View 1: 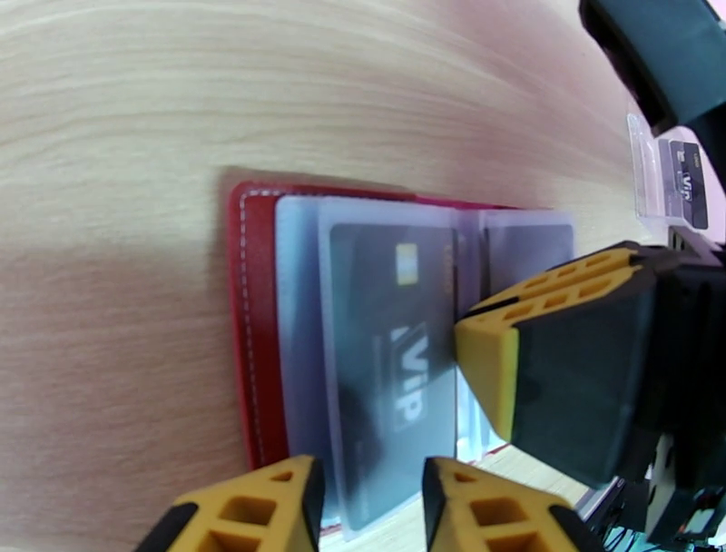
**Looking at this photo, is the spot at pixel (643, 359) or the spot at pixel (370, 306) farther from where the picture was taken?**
spot at pixel (370, 306)

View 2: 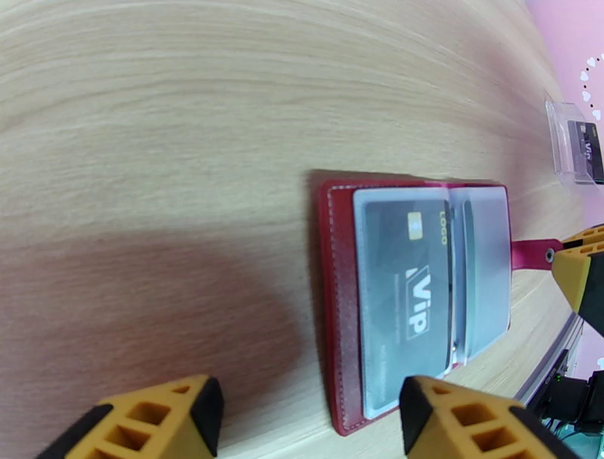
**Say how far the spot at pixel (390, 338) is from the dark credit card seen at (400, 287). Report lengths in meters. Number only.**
0.021

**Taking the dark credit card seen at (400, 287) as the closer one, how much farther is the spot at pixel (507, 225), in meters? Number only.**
0.050

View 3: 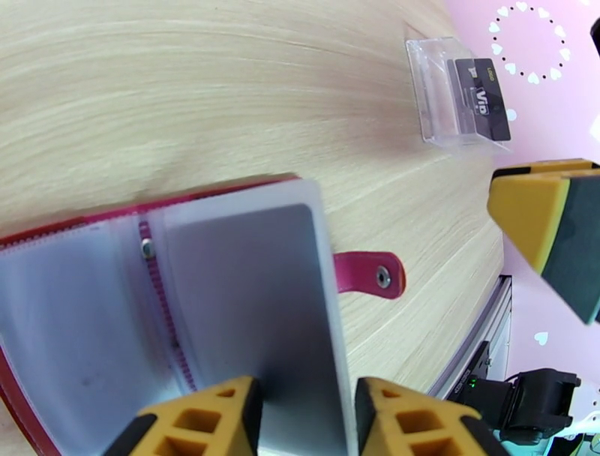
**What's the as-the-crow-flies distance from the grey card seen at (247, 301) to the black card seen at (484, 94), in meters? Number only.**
0.295

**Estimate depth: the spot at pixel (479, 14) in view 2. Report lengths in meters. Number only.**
0.208

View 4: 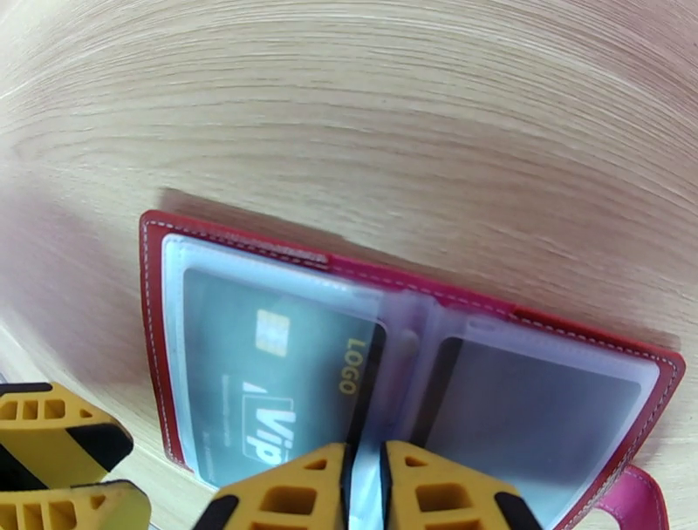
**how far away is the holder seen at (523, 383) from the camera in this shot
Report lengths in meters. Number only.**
0.075

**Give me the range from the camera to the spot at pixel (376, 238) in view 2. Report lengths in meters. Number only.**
0.116

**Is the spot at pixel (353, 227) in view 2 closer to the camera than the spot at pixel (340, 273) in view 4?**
No

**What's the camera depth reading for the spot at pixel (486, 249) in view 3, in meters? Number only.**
0.372

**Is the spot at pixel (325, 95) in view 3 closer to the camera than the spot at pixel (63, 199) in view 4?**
No

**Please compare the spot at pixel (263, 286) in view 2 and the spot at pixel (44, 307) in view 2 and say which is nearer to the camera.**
spot at pixel (44, 307) in view 2

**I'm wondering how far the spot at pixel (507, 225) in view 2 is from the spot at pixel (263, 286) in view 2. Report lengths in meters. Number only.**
0.162

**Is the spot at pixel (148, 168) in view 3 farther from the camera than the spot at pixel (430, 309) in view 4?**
Yes

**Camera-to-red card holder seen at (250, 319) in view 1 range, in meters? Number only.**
0.091

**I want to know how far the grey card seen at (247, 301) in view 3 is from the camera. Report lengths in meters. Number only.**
0.083

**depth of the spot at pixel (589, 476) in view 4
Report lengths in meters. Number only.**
0.077

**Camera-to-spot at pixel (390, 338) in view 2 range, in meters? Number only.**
0.121

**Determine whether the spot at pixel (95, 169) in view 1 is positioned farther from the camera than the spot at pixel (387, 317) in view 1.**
No

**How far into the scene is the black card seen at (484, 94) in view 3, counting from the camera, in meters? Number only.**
0.245

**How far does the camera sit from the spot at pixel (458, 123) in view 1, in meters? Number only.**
0.132

